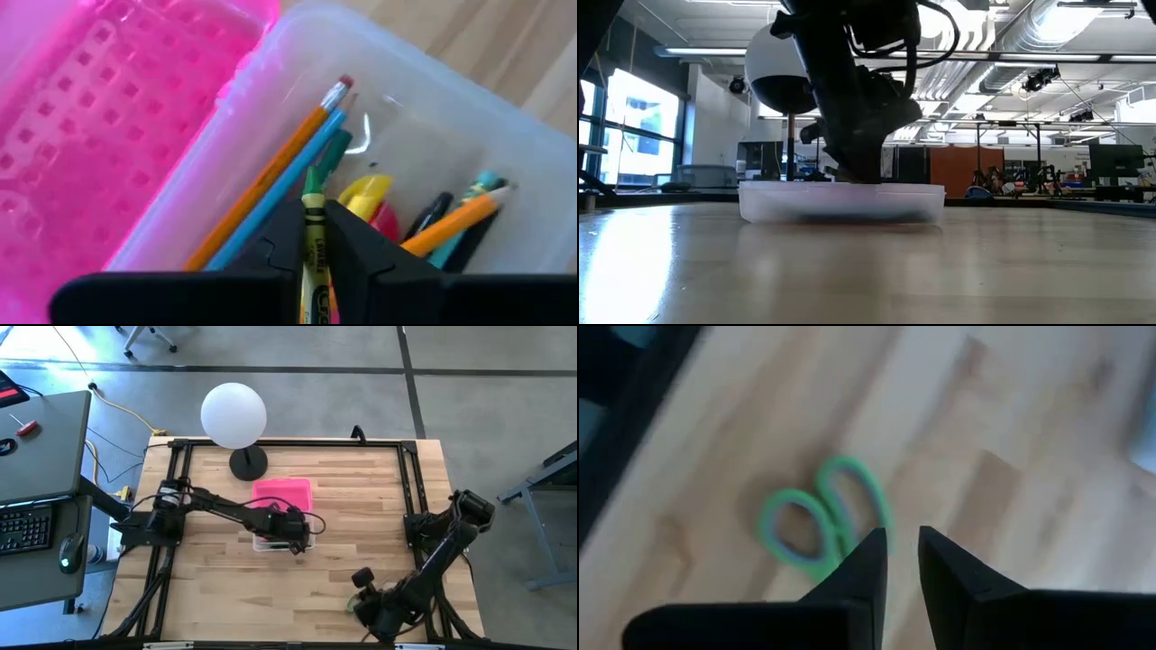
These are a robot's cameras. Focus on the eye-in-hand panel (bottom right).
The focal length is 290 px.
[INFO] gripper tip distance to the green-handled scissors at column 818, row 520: 7.0 cm
